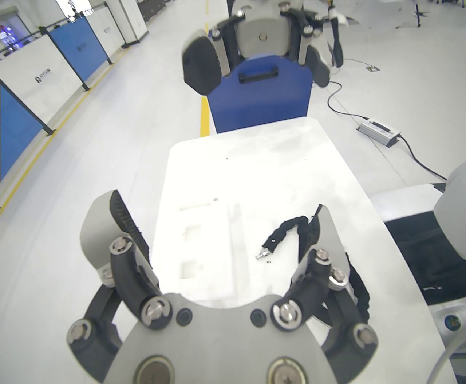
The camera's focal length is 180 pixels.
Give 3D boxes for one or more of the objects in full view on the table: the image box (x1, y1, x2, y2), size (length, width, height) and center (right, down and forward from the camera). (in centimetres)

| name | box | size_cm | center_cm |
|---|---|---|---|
| black sleeved cable | [262, 216, 309, 253] | [12.9, 3.7, 1.6] | [12.9, 10.0, 43.7] |

